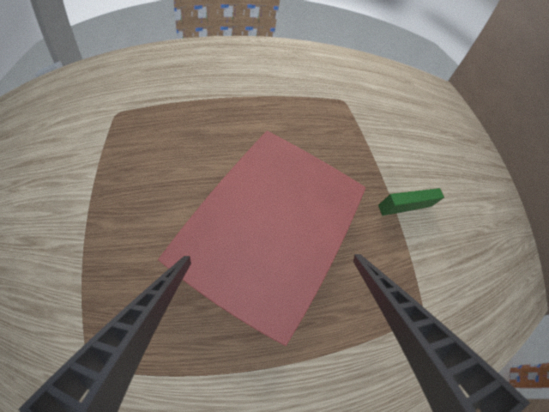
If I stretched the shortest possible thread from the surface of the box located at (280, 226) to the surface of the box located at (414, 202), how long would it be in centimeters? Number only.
3.3
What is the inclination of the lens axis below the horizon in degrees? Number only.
63
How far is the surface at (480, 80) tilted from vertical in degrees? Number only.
0
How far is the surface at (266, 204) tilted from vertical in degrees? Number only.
90
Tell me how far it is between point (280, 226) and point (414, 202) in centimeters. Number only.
16.0
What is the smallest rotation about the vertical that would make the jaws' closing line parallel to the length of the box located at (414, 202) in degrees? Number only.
10
